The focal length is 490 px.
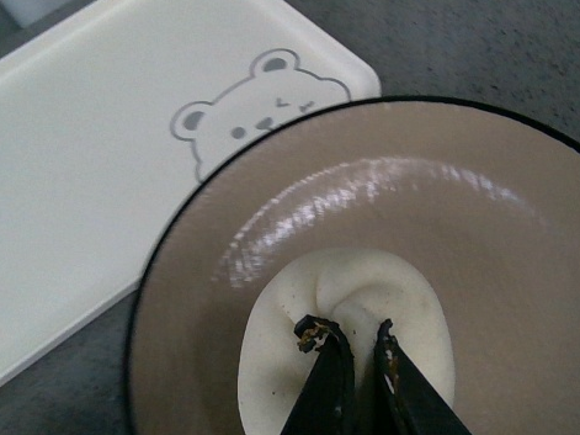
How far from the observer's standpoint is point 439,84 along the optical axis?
12.06 inches

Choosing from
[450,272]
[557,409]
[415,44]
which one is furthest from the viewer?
[415,44]

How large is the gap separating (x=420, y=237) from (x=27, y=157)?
0.294m

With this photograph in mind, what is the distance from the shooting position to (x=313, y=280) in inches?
4.32

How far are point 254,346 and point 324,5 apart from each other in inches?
12.88

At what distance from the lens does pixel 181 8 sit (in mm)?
423

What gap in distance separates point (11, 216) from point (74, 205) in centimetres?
4.8

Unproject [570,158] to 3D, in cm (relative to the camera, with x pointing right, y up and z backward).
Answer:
(11.7, 2.5, -20.1)

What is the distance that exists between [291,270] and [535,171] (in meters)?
0.144

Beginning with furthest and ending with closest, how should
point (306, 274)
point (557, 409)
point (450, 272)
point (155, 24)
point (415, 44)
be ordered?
point (155, 24)
point (415, 44)
point (450, 272)
point (557, 409)
point (306, 274)

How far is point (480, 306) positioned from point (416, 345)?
0.114m

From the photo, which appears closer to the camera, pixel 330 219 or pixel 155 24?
pixel 330 219

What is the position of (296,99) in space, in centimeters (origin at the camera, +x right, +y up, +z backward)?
(0.4, 7.7, -32.9)

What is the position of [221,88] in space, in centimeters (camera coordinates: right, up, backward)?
(-4.8, 9.1, -35.5)

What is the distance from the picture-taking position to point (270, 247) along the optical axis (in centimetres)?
23.4

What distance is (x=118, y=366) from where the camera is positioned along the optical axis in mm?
254

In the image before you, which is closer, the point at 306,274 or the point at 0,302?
the point at 306,274

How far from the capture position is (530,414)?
17.3 cm

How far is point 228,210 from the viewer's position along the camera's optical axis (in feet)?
0.765

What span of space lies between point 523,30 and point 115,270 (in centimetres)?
29.3

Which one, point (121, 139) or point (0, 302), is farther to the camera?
point (121, 139)

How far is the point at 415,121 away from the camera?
9.11 inches

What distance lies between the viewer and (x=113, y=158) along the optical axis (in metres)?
0.343
